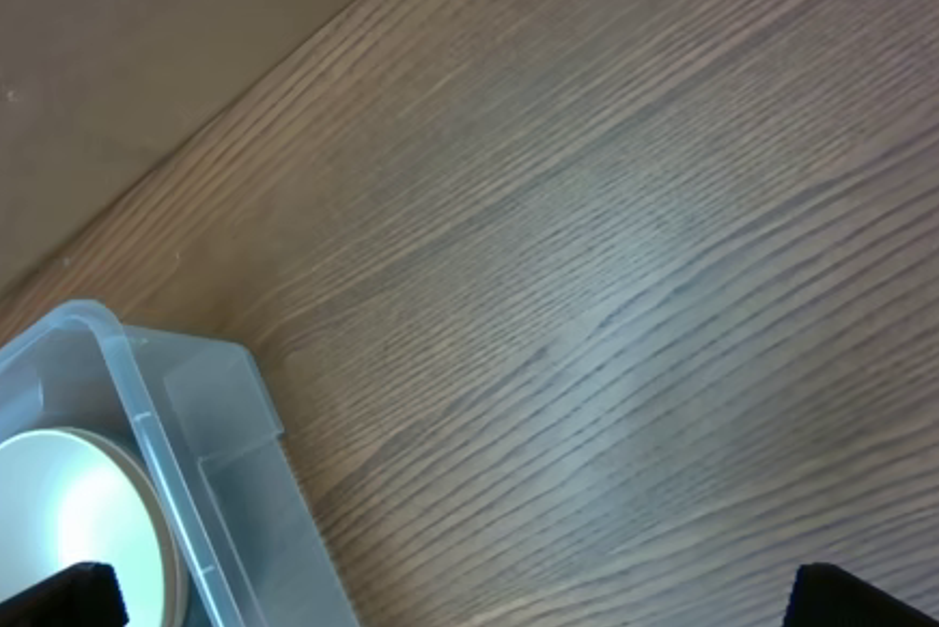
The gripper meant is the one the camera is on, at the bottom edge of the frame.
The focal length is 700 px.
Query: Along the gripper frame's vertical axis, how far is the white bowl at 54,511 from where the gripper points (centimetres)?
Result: 20.8 centimetres down
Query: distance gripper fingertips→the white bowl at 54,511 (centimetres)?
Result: 43.4 centimetres
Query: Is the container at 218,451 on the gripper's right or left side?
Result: left
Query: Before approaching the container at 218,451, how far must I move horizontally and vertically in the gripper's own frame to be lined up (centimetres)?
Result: 13.7 centimetres left and 15.9 centimetres down
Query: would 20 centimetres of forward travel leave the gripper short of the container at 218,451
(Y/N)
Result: Y
